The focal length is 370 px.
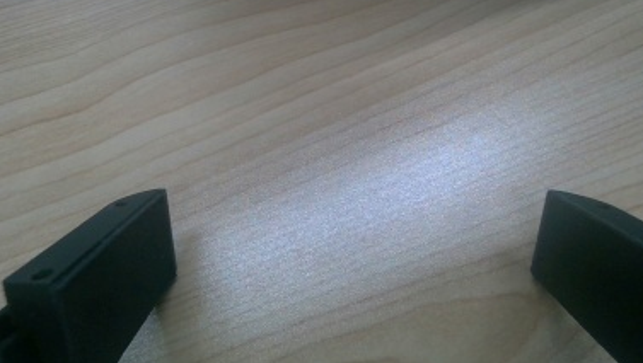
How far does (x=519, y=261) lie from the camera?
12.0cm

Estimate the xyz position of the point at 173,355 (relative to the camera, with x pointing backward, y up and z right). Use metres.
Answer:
(-0.097, -0.046, -0.039)

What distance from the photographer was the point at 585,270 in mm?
74

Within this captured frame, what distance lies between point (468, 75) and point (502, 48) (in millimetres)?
25

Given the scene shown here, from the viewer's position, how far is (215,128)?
14.6 cm

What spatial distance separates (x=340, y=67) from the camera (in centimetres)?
16.0

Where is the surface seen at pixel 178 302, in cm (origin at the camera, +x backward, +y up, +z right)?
(-9.7, -3.2, -3.8)

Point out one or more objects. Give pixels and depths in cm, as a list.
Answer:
- tabletop [318,103]: 15.1 cm

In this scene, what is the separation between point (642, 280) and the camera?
63 millimetres

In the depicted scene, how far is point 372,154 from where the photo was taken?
0.139 metres

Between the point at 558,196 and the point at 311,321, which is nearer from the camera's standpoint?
the point at 558,196

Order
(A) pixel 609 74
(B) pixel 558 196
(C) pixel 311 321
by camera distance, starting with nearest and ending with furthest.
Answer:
(B) pixel 558 196 → (C) pixel 311 321 → (A) pixel 609 74

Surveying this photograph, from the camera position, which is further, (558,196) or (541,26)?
(541,26)

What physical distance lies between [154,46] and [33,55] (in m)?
0.055

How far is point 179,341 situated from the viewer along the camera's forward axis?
0.324ft

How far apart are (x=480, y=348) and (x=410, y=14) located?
0.475 ft

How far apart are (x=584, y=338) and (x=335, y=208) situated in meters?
0.077

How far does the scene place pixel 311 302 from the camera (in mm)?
115
